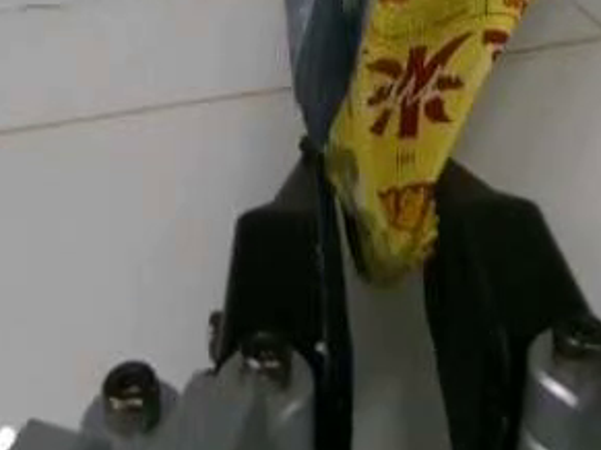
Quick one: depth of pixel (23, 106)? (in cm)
16.5 cm.
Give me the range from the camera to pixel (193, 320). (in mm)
123 mm.
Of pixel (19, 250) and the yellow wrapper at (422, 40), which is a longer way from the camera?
Pixel (19, 250).
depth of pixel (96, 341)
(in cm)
12.5 cm.
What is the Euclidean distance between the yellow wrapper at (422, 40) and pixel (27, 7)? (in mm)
127 mm.
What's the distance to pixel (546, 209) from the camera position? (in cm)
12.0 cm.
